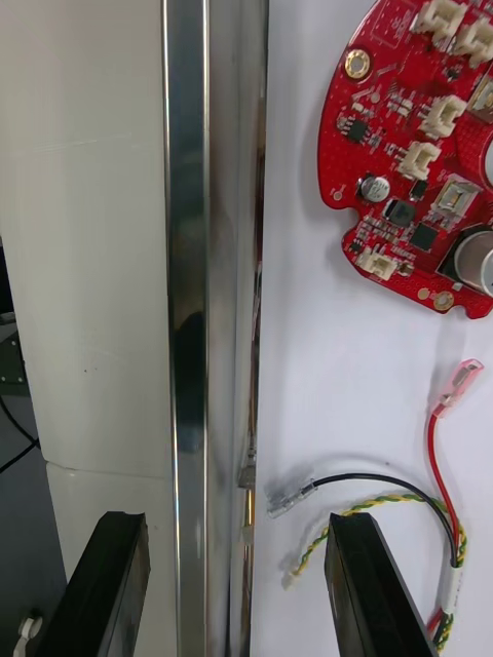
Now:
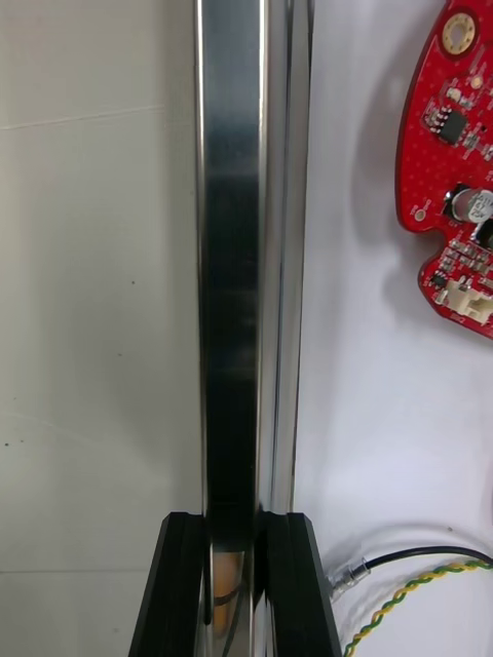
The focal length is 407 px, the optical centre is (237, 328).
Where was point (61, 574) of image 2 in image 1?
[122, 472]
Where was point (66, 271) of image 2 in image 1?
[137, 236]
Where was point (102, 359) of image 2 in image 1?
[160, 303]
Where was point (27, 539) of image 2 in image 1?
[100, 441]
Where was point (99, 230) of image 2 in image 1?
[161, 206]
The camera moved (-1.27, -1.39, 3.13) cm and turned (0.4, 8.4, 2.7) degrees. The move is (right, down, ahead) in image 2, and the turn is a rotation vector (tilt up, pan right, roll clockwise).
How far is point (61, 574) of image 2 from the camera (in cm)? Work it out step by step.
Match in image 1: (122, 472)
Lens distortion: small
With the camera's turn undone = (122, 472) rotated by (-0.4, -8.4, -2.7) degrees = (61, 490)
Disparity in y = 490 - 574 = -84 px
Pixels from centre = 490 - 328 = 162 px
Depth = (focal length * move down - pixels from centre * move ahead) / disparity = (407 * (-1.39) - 162 * 3.13) / (-84) = (-565.73 - 507.06) / (-84) = -1072.79 / (-84) = 12.8 cm
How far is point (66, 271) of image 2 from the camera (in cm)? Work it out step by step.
Match in image 1: (137, 236)
Lens distortion: small
With the camera's turn undone = (137, 236) rotated by (-0.4, -8.4, -2.7) degrees = (67, 241)
Disparity in y = 241 - 271 = -30 px
Pixels from centre = 241 - 328 = -87 px
Depth = (focal length * move down - pixels from centre * move ahead) / disparity = (407 * (-1.39) - (-87) * 3.13) / (-30) = (-565.73 - (-272.31)) / (-30) = -293.42 / (-30) = 9.8 cm
